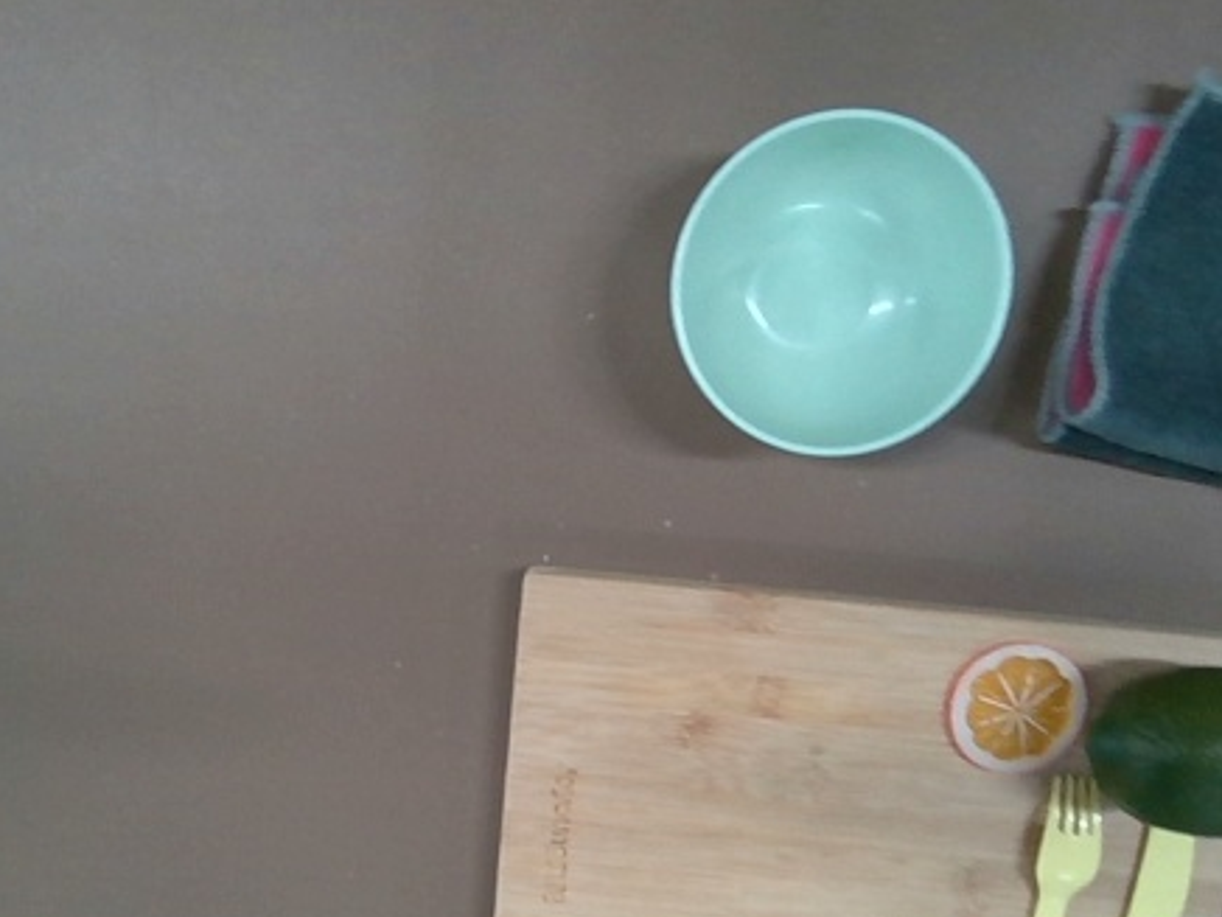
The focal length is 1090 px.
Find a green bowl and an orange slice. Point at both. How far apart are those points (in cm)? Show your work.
Green bowl: at (842, 265), depth ≈ 42.5 cm
Orange slice: at (1018, 705), depth ≈ 45.7 cm
Offset in the image plane ≈ 19.5 cm
Depth offset = 45.7 − 42.5 = 3.2 cm
Straight-line distance = √(offset in the image plane² + depth offset²) = √(19.5² + 3.2²) = 19.8 cm
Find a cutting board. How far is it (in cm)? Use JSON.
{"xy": [744, 797], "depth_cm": 48.2}
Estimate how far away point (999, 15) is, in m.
0.411
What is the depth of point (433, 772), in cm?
50.5
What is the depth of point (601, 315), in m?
0.449
